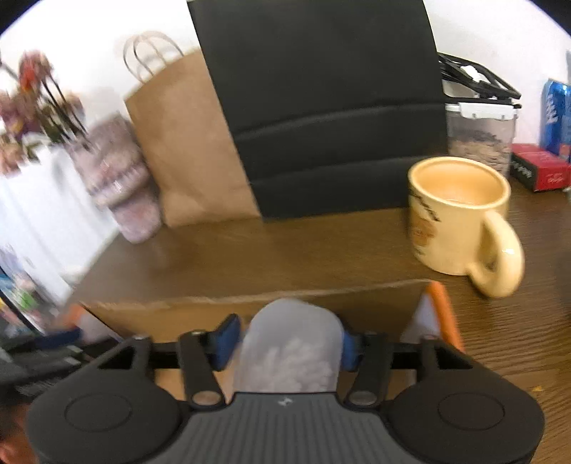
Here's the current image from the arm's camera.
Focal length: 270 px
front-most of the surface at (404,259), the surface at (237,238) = the surface at (404,259)
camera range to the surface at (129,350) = 7.6 cm
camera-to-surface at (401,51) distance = 18.4 cm
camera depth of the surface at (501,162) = 24.1 cm
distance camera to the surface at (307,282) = 26.0 cm
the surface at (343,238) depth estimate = 29.2 cm
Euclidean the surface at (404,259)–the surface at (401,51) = 21.3 cm
